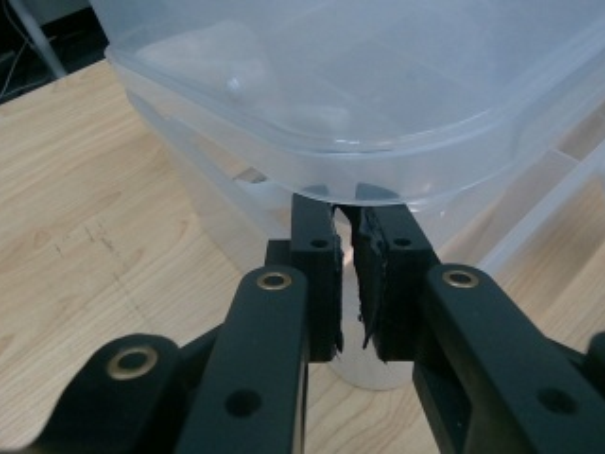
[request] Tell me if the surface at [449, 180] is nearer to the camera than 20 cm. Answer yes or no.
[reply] Yes
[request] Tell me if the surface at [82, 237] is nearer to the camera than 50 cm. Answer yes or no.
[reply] Yes
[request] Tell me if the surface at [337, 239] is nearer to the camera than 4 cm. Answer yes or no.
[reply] No
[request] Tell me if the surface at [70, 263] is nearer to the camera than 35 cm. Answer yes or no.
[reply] Yes
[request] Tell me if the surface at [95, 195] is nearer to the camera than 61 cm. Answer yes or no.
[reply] Yes
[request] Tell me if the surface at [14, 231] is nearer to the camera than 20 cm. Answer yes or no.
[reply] No
